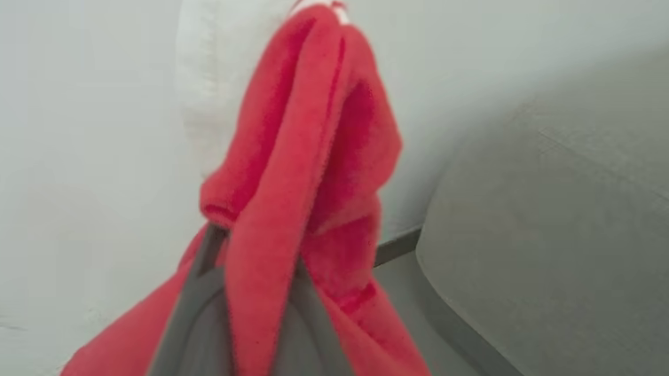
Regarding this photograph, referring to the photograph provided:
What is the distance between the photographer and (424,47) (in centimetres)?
49.3

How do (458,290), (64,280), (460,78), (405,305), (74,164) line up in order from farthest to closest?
(405,305) → (460,78) → (458,290) → (64,280) → (74,164)

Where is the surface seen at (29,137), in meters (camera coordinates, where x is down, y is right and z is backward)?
(-0.035, -0.221, -0.283)

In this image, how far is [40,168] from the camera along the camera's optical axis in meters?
0.30

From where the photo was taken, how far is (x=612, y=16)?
0.70m

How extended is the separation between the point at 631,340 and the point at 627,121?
182 mm

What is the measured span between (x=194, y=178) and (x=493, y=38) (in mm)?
405

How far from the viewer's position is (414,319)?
63.6 cm

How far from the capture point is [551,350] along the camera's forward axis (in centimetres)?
43.5

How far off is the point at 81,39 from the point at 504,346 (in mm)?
473

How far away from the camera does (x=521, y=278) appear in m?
0.44

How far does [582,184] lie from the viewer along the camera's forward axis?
39.3 cm

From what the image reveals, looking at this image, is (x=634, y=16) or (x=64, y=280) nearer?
(x=64, y=280)

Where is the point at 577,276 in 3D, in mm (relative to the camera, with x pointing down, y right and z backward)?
(72, 197, -401)

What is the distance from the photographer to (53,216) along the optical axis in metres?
0.33

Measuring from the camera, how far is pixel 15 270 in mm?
336

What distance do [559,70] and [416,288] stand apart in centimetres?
39.6

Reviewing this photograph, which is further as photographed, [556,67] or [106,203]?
[556,67]

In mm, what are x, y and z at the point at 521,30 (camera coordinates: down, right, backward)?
(-203, 238, -589)

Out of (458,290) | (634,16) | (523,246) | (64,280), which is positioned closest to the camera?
(64,280)

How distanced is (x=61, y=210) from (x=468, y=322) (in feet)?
1.38

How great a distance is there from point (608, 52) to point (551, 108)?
0.42m

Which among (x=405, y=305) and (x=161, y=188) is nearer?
(x=161, y=188)
